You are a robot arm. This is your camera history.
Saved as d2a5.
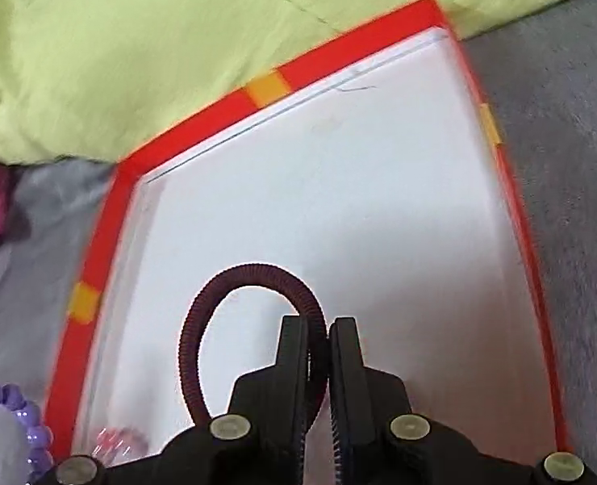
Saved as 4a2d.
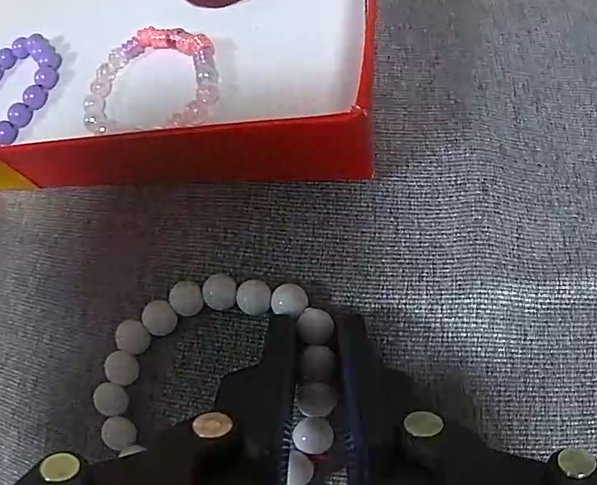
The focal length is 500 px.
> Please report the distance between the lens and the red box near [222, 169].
14.1 cm.
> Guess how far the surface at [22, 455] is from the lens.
12.5 cm.
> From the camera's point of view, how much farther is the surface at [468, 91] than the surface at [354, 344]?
3.8 cm.
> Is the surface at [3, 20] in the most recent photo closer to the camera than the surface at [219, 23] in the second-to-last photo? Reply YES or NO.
YES.
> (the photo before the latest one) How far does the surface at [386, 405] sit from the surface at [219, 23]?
29.0 cm.
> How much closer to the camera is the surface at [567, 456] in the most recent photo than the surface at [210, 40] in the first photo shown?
24.6 cm.
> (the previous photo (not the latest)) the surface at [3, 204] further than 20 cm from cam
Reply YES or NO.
YES.
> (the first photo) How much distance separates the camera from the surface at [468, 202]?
20.0 cm.
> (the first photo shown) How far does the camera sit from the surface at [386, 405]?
9.4 cm.
